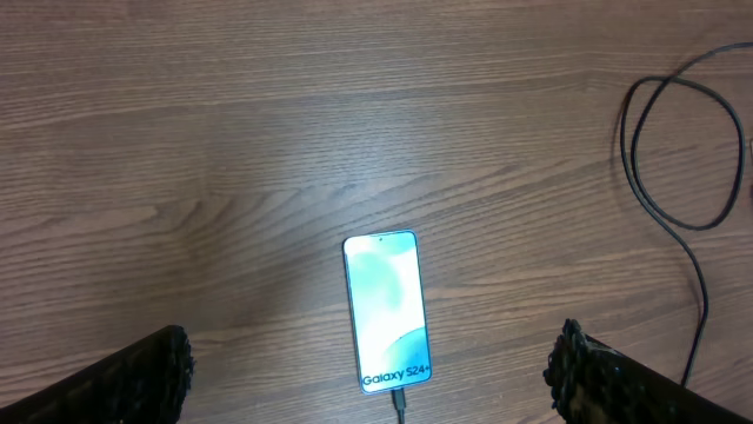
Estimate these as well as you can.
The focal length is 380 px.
Prompt: What's the actual width across the phone?
[A] 3.9 cm
[B] 7.3 cm
Response: [B]

Prompt: I need the length of the phone.
[A] 7.4 cm
[B] 5.1 cm
[C] 10.9 cm
[D] 15.9 cm
Response: [D]

